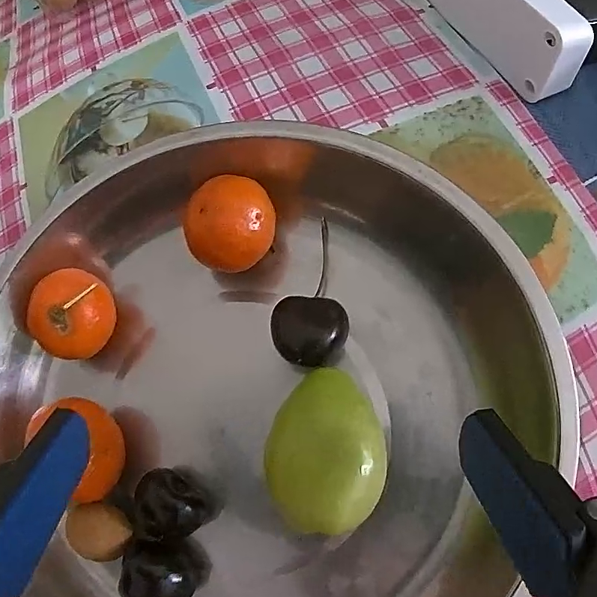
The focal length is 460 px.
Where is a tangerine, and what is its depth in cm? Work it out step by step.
Location: (229, 220)
Opposite edges: (221, 270), (238, 176)
Size in the image = √((238 − 221)² + (270 − 176)²) = 96 px
Real size ≈ 3.6 cm
Depth = focal length × real size ÷ size in the image = 460 × 3.6 ÷ 96 = 17.2 cm
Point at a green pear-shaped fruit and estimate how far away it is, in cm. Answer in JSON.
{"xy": [325, 447], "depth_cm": 13.0}
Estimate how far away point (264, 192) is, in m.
0.17
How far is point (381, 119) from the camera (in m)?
0.20
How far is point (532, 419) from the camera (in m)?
0.13
